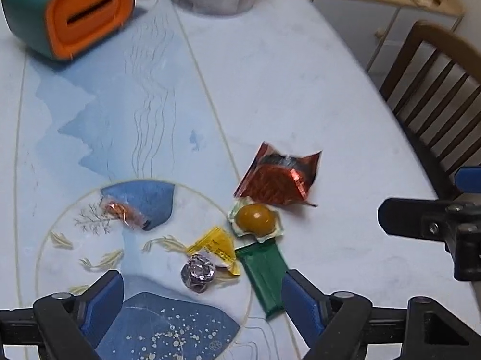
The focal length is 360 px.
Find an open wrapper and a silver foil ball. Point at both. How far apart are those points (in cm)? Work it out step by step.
Open wrapper: at (255, 219), depth ~ 41.2 cm
Silver foil ball: at (200, 274), depth ~ 37.1 cm
Gap in the image plane ~ 8.4 cm
Depth gap = 41.2 - 37.1 = 4.1 cm
Straight-line distance = sqrt(gap in the image plane**2 + depth gap**2) = sqrt(8.4**2 + 4.1**2) = 9.3 cm
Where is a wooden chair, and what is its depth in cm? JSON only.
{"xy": [452, 96], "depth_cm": 84.7}
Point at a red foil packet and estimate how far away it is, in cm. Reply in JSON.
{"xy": [279, 178], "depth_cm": 42.2}
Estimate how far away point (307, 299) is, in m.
0.109
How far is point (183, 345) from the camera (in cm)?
35.9
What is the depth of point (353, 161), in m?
0.503
